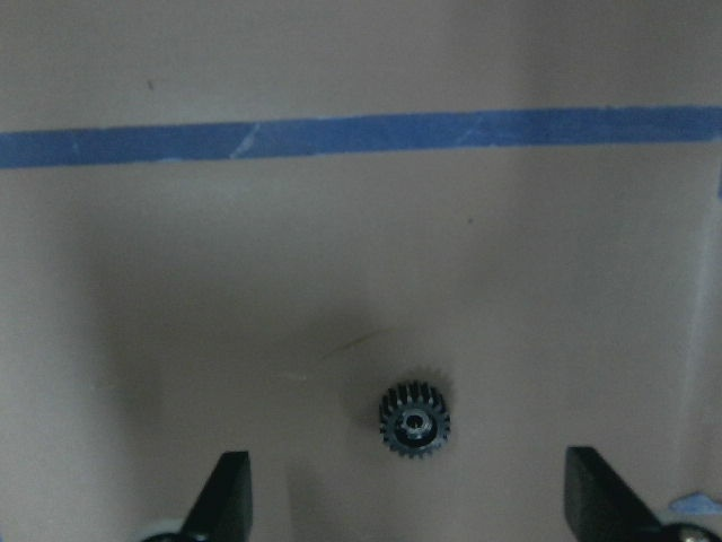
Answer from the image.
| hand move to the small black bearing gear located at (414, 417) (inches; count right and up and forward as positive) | 0.1, 0.5, 0.2 |
